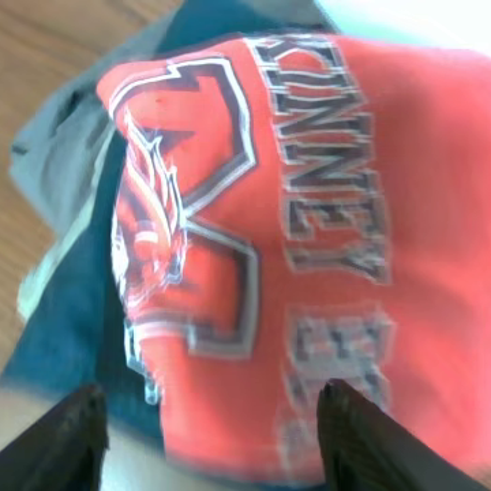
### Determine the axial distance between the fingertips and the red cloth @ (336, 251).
11.4 centimeters

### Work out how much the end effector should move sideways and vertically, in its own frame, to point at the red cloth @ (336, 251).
5.8 centimeters right; 2.1 centimeters down

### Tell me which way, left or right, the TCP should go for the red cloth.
right

